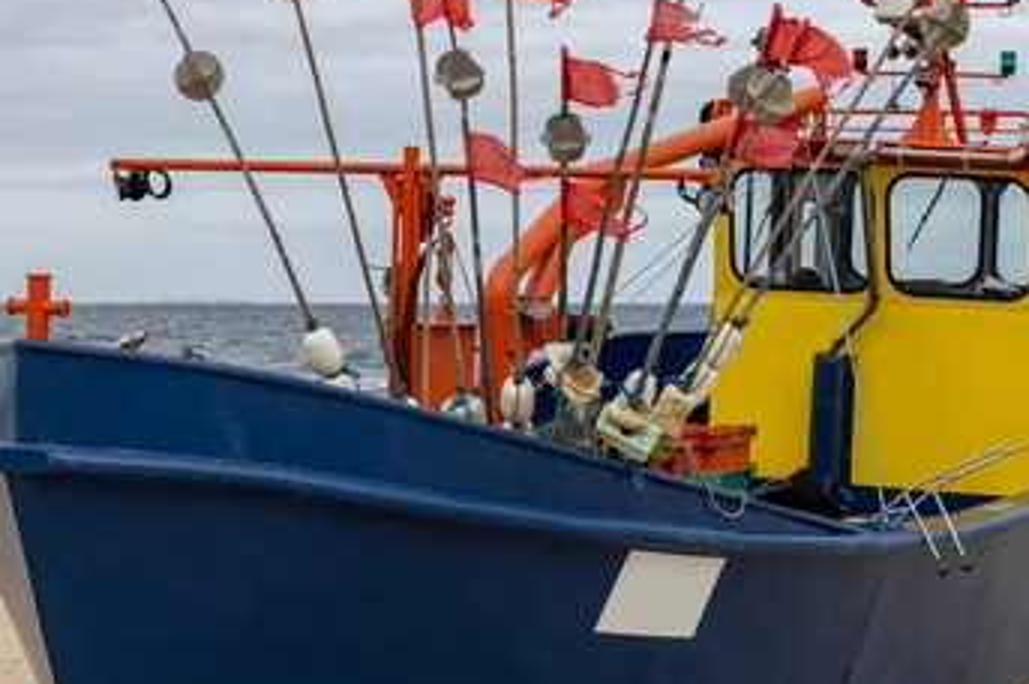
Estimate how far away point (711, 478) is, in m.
6.762
